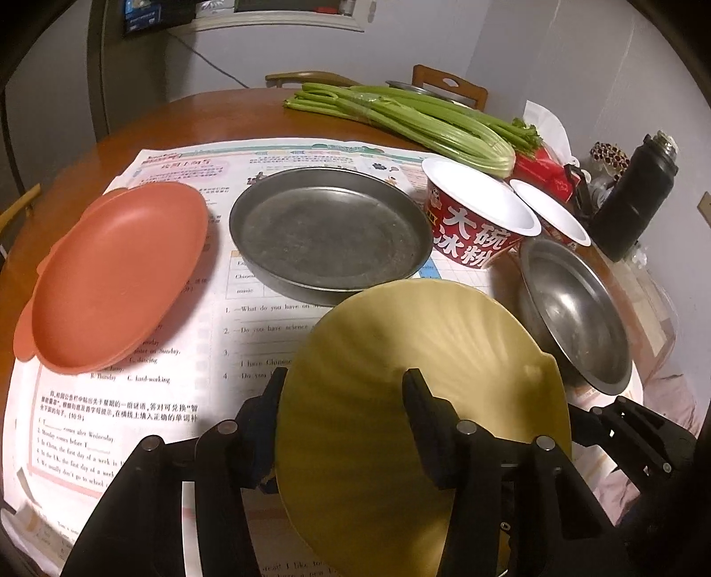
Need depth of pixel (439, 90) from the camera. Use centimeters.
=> 97.1 cm
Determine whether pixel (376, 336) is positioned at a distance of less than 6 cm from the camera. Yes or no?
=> no
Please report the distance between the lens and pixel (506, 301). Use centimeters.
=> 18.8 cm
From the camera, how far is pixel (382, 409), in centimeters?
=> 11.3 cm
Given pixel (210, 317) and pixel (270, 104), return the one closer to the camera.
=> pixel (210, 317)
